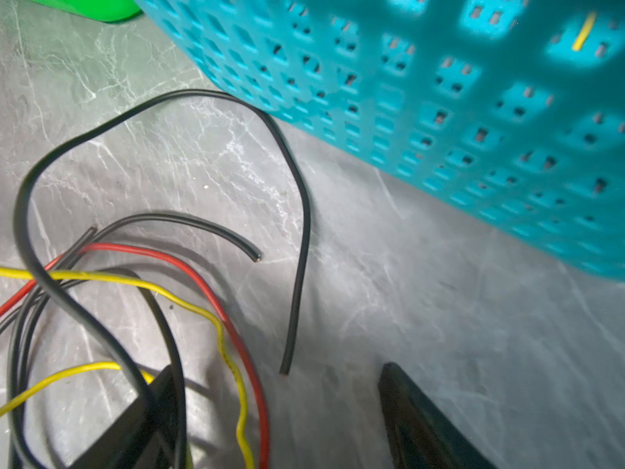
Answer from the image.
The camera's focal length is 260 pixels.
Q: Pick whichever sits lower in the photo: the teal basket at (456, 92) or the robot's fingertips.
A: In the photo, the robot's fingertips appear lower than the teal basket at (456, 92).
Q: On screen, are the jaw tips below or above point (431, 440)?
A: The jaw tips appear above point (431, 440) in the image.
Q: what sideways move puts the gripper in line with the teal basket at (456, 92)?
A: I'd say 1.2 in right.
